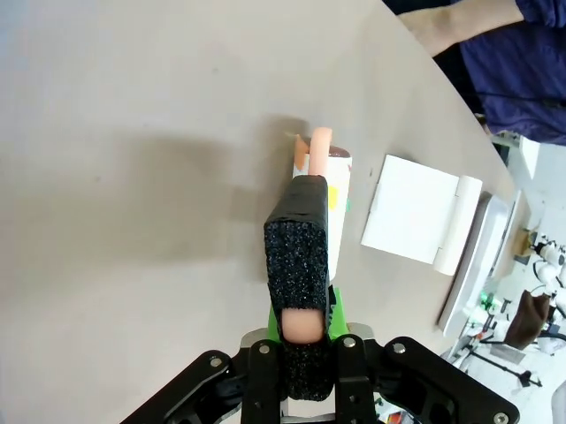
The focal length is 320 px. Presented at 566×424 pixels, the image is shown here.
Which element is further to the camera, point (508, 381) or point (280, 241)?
point (508, 381)

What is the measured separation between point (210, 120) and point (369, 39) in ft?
0.573

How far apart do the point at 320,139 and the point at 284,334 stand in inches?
5.16

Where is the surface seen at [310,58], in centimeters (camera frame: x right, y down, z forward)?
(1.6, -13.1, 22.2)

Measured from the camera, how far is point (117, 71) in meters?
0.143

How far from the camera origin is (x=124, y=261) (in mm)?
183

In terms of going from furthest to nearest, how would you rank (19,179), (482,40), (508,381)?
(508,381) > (482,40) > (19,179)

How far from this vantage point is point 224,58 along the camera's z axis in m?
0.181

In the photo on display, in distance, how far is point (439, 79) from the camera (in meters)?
0.354

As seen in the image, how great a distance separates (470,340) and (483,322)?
1.701 feet

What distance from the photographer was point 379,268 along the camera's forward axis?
1.293ft

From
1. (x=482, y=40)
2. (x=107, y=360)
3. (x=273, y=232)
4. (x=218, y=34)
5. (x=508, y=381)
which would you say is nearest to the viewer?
(x=273, y=232)

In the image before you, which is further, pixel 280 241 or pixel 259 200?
pixel 259 200

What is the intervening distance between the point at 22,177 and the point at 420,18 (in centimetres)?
50.1

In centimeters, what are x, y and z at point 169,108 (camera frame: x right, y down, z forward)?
(-7.1, -7.1, 17.1)

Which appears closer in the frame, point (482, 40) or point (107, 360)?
point (107, 360)

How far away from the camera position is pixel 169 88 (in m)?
0.167

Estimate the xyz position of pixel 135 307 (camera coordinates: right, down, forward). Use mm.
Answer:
(-105, 54, 197)

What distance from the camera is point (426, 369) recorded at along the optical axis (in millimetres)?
89

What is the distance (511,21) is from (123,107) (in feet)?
1.522

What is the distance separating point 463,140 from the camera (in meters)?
0.459

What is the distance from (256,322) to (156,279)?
4.31 inches

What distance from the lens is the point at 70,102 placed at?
13.3 centimetres
